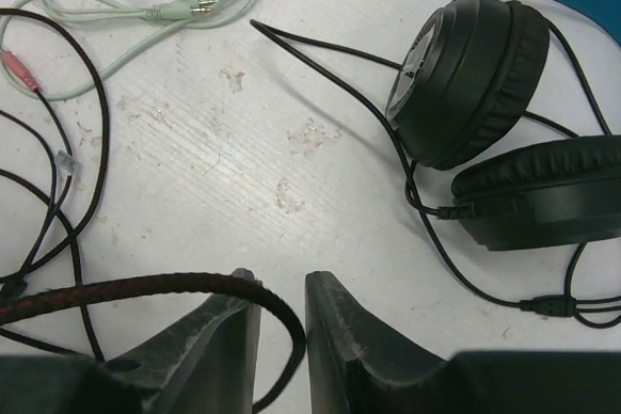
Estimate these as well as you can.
Is the gripper currently to the right of the pink plug located at 19,72, so that it must move left? Write 1 for yes and 0 for no. -> 1
How far must you still advance to be level with the pink plug located at 19,72 in cm? No need to be exact. -> 21
